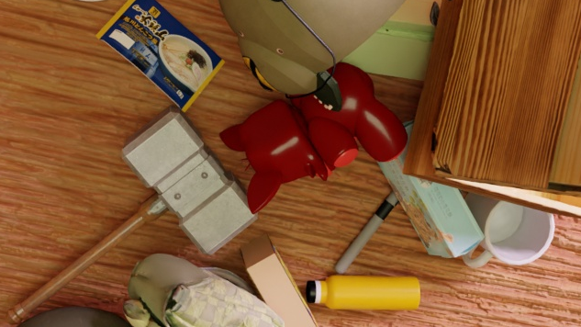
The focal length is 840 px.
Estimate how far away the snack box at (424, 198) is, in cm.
104.9
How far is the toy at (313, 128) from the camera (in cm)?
99.4
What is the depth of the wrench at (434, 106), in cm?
105.0
